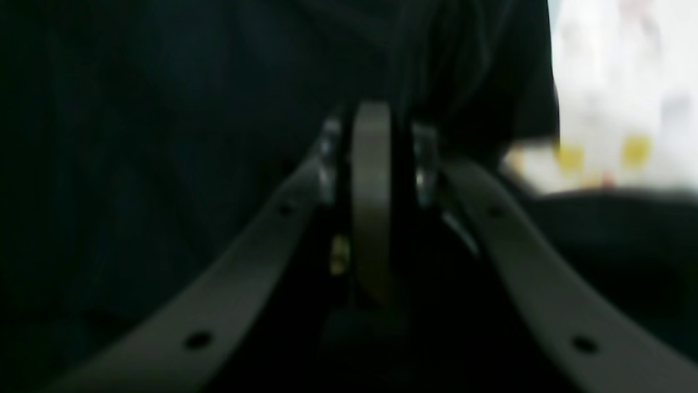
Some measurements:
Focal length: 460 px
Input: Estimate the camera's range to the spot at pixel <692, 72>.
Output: Roughly 0.163 metres.
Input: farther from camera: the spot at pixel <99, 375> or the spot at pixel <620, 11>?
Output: The spot at pixel <620, 11>.
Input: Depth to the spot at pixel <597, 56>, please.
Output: Roughly 0.174 metres.
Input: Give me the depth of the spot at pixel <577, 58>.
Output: Roughly 0.175 metres.
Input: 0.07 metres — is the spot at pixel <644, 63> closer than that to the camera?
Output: No.
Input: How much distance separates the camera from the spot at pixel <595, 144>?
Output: Roughly 0.173 metres.
